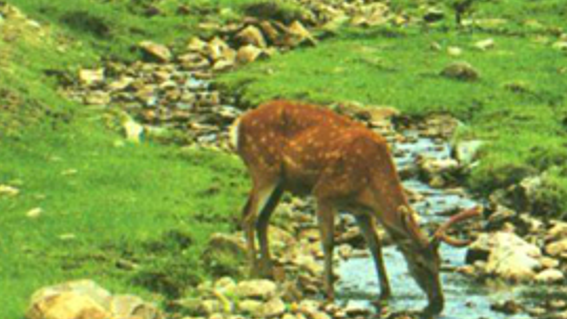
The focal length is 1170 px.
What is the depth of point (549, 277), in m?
13.527
